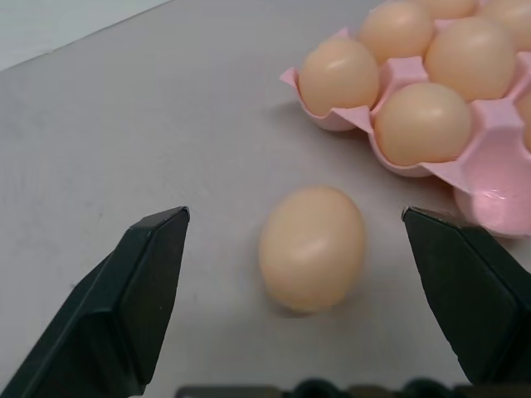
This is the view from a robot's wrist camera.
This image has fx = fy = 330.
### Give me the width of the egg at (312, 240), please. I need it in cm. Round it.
about 3 cm

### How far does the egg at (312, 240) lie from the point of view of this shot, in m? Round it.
about 0.10 m

